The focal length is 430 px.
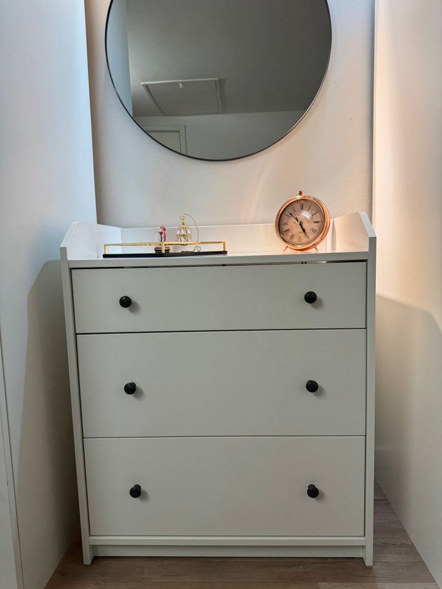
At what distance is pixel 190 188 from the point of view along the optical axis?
1513 mm

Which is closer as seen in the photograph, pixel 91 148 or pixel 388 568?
pixel 388 568

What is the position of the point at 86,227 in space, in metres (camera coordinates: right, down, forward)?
(-0.37, -0.19, 1.19)

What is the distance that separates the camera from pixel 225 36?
142cm

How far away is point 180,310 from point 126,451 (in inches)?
15.8

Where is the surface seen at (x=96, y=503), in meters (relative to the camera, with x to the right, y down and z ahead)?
(-0.33, 0.55, 1.13)

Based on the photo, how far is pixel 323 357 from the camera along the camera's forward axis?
107 cm

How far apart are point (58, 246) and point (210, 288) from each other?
49 centimetres

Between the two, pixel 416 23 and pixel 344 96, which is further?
pixel 344 96

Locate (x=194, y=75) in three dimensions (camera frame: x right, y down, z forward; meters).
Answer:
(-0.09, -0.74, 1.45)

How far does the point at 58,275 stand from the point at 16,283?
24 centimetres

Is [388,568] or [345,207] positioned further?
[345,207]

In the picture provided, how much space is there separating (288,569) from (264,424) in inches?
15.6

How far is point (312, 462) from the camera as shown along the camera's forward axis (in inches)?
43.3

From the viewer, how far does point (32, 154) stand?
3.58ft

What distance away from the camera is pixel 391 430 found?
135cm

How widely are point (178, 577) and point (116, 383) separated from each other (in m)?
0.53

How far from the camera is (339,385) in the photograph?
107 cm

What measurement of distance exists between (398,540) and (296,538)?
32 centimetres

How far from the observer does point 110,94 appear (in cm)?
150

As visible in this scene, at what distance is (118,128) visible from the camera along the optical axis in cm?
151
